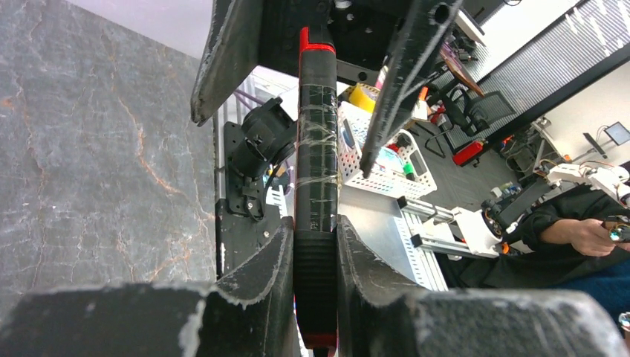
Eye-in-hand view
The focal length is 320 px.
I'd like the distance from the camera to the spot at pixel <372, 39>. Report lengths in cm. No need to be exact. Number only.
20
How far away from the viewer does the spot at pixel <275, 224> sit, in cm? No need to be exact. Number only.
56
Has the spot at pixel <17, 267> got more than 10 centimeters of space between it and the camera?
yes
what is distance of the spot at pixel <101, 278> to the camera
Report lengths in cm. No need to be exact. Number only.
36
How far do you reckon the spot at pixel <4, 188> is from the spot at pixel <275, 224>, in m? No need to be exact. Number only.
0.35
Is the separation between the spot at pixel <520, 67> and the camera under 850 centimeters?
yes
